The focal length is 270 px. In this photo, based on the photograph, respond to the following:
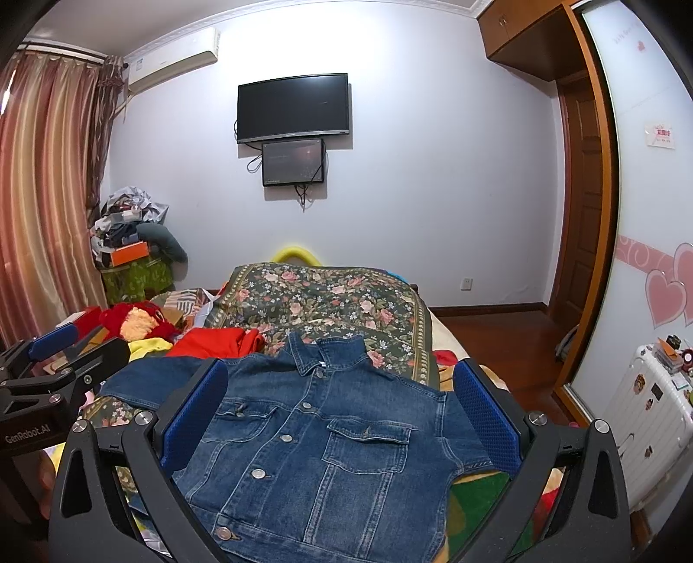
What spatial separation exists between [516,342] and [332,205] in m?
1.56

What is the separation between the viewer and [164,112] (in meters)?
1.38

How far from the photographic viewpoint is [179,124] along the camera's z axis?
4.697ft

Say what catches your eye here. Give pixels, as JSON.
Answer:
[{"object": "white suitcase", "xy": [650, 416]}]

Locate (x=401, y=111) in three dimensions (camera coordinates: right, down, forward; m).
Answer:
(0.406, -1.129, 1.429)

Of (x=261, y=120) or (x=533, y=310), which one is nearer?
(x=261, y=120)

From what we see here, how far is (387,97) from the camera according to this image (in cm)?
139.5

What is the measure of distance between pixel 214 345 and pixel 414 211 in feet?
4.85

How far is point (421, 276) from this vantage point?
1.84 metres

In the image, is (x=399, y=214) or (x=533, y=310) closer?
(x=399, y=214)

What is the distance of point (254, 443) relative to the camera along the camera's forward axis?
0.34m

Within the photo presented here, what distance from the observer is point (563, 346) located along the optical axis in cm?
117.8

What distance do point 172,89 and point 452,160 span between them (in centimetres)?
214.4

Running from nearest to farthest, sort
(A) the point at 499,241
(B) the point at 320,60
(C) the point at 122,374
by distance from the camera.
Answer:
(C) the point at 122,374
(B) the point at 320,60
(A) the point at 499,241

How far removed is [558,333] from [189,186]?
2.98m

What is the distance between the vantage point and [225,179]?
1.61 metres

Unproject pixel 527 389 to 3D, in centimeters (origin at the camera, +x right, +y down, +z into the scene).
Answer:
(100.9, 55.1, 108.8)

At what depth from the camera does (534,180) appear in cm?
153.2
